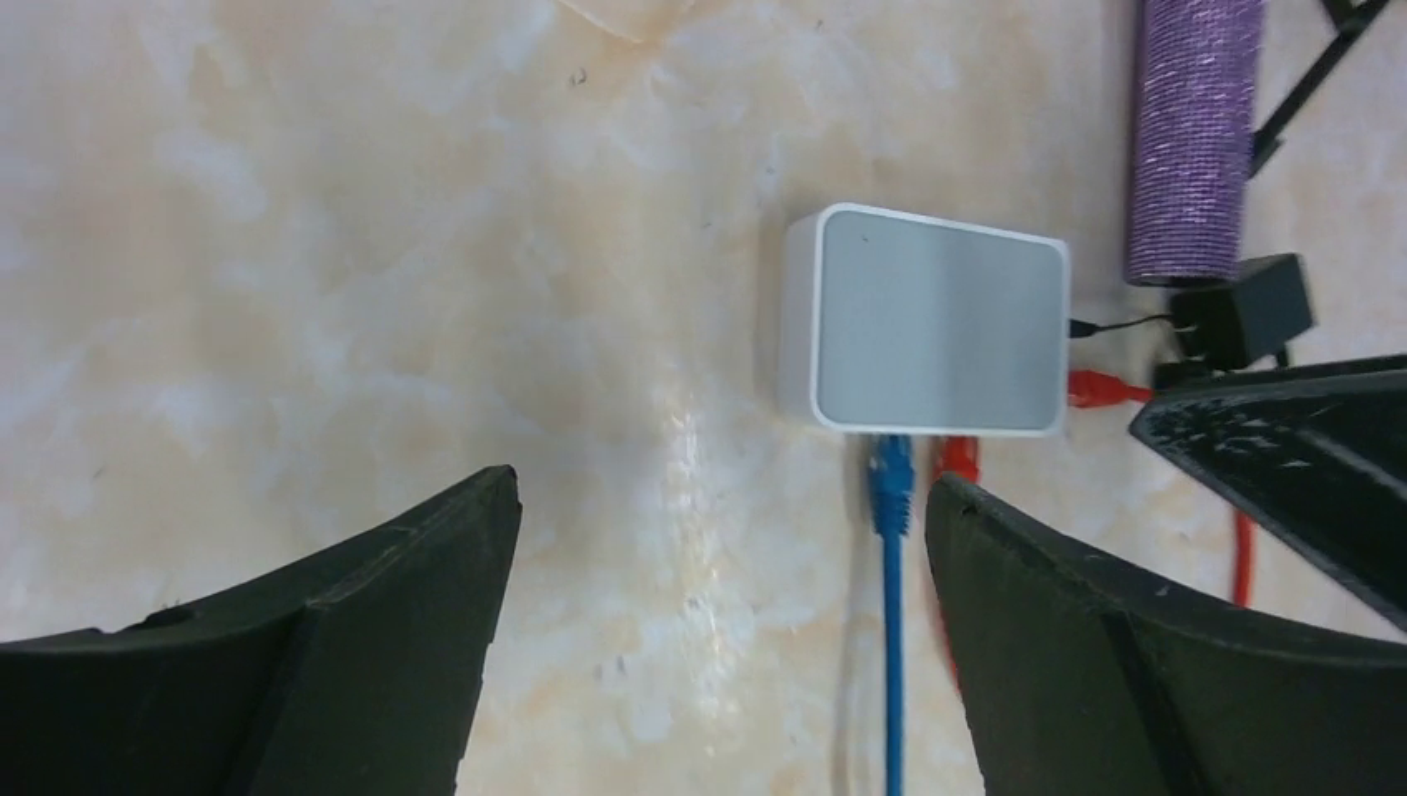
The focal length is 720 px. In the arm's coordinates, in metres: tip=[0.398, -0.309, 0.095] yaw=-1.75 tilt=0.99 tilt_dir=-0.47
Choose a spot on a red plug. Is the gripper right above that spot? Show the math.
Red plug: pixel (1097, 388)
Spot straight below the gripper: (621, 474)
Gap right in the picture ≈ 0.192 m
Gap up in the picture ≈ 0.030 m
Picture right, in the arm's axes = (cos(yaw), sin(yaw)) = (cos(-1.75), sin(-1.75)) = (-0.178, -0.984)
Picture up, in the arm's axes = (-sin(yaw), cos(yaw)) = (0.984, -0.178)
Move = gap right × picture right + gap up × picture up = 0.192 × (-0.178, -0.984) + 0.030 × (0.984, -0.178) = (-0.005, -0.194) m
Target = tip + move = (0.398, -0.309) + (-0.005, -0.194) = (0.393, -0.503) m
Length of the move = √((-0.005)² + (-0.194)²) = 0.194 m
Lined up (within 0.02 m)? 0.194 ≥ 0.02, so no
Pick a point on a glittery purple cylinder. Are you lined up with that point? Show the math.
Glittery purple cylinder: pixel (1198, 37)
Spot straight below the gripper: (621, 474)
Gap right in the picture ≈ 0.207 m
Gap up in the picture ≈ 0.159 m
Picture right, in the arm's axes = (cos(yaw), sin(yaw)) = (cos(-1.75), sin(-1.75)) = (-0.178, -0.984)
Picture up, in the arm's axes = (-sin(yaw), cos(yaw)) = (0.984, -0.178)
Move = gap right × picture right + gap up × picture up = 0.207 × (-0.178, -0.984) + 0.159 × (0.984, -0.178) = (0.120, -0.232) m
Target = tip + move = (0.398, -0.309) + (0.120, -0.232) = (0.518, -0.541) m
Length of the move = √(0.120² + (-0.232)²) = 0.261 m
Lined up (within 0.02 m)? 0.261 ≥ 0.02, so no
